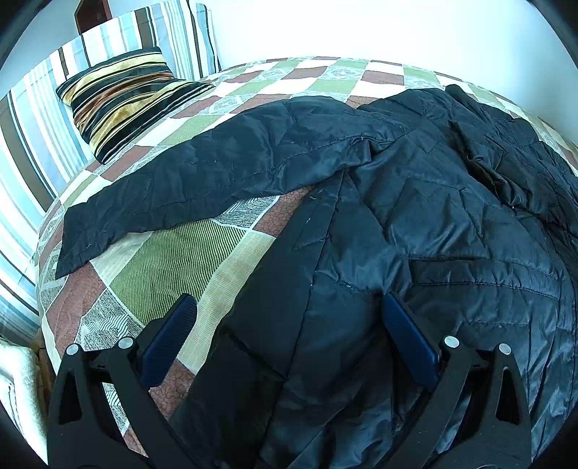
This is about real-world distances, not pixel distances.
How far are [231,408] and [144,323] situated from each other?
0.321ft

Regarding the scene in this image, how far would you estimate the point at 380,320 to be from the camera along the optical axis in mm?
100

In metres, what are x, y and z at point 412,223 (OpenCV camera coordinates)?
(0.078, -0.006, 0.125)

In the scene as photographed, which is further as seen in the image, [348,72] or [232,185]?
[348,72]

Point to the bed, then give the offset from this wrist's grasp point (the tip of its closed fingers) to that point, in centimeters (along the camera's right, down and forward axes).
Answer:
(173, 260), offset (-9.2, -1.3, 3.0)

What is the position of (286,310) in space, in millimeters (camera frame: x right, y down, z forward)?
(-1, 36, 101)

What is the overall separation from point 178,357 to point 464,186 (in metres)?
0.24

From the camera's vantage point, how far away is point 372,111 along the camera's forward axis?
0.24m

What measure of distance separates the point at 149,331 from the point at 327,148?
0.18m

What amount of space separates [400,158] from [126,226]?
0.849 feet

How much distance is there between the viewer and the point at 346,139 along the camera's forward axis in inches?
7.01

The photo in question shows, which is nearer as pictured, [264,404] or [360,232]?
[264,404]

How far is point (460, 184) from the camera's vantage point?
0.14m

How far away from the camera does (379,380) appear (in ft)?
0.26

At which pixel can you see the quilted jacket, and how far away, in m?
(415, 224), 0.124 m

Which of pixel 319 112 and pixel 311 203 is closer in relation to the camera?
pixel 311 203

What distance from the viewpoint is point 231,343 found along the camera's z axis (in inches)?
3.68

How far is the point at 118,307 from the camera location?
0.14m

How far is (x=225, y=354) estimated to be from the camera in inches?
3.56
